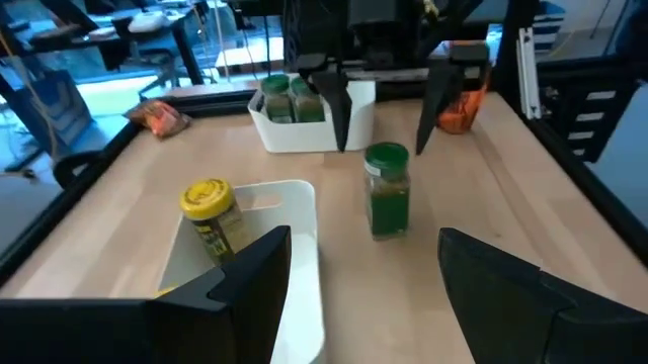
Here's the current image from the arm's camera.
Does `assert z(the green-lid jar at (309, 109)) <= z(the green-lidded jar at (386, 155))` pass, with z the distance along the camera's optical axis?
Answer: No
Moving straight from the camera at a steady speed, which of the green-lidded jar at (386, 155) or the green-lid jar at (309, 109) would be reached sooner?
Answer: The green-lidded jar
